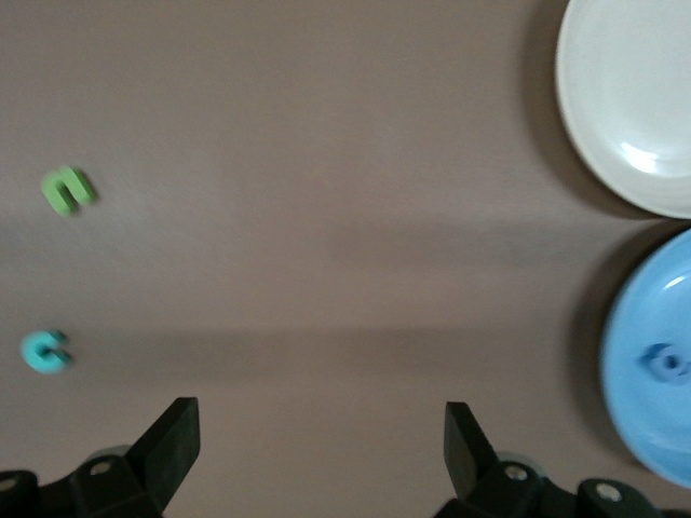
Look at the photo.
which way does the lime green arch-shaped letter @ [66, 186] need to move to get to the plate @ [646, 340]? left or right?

Right

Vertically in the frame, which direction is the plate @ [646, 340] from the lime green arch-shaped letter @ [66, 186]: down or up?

Down

